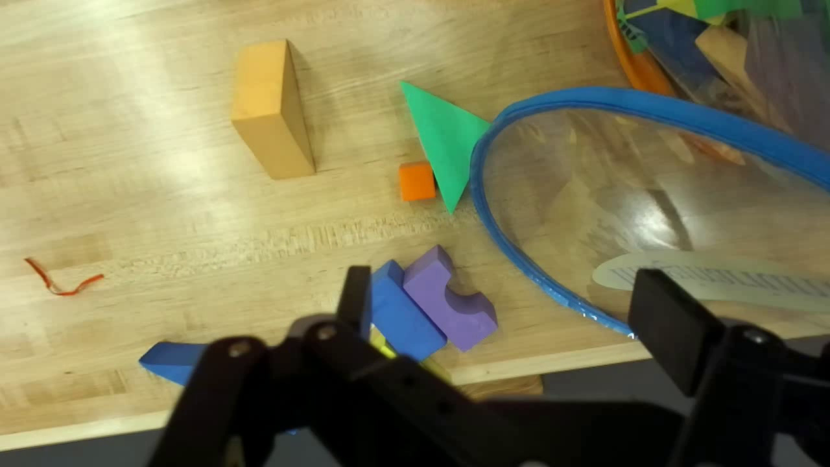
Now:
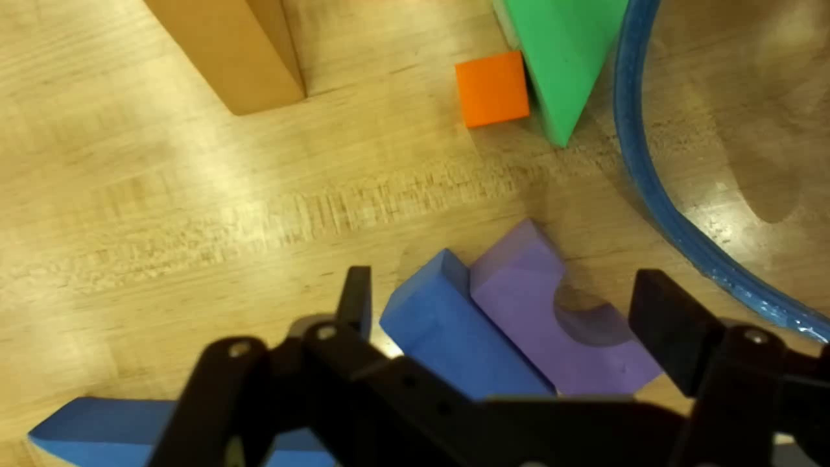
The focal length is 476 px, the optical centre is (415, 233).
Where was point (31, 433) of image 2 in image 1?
[140, 360]
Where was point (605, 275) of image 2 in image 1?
[477, 277]
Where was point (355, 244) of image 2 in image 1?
[339, 255]
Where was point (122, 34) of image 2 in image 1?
[207, 130]
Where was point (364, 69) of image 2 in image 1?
[349, 160]
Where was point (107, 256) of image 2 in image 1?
[185, 256]
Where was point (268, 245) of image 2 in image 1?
[288, 253]
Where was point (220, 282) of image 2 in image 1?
[256, 273]
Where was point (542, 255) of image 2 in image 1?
[438, 268]
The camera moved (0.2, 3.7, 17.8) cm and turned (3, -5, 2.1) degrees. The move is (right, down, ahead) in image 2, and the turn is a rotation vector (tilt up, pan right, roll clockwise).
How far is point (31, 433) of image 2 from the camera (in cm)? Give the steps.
Match in image 1: (140, 360)
Lens distortion: small
With the camera's turn undone = (140, 360) rotated by (-3, 5, -2.1) degrees = (194, 390)
Parallax in x = 194 - 31 = 163 px
Pixels from centre = 194 - 415 = -221 px
Depth = (focal length · move right - pixels from centre · move ahead) / parallax = (476 · 0.2 - (-221) · 17.8) / 163 = (95.2 - (-3933.8)) / 163 = 4029 / 163 = 24.7 cm
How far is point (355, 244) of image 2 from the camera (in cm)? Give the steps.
Match in image 1: (339, 255)
Lens distortion: small
With the camera's turn undone = (339, 255) rotated by (-3, 5, -2.1) degrees = (382, 282)
Parallax in y = 282 - 244 = 38 px
Pixels from centre = 282 - 233 = 49 px
Depth = (focal length · move down - pixels from centre · move ahead) / parallax = (476 · 3.7 - 49 · 17.8) / 38 = (1761.2 - 872.2) / 38 = 889 / 38 = 23.4 cm
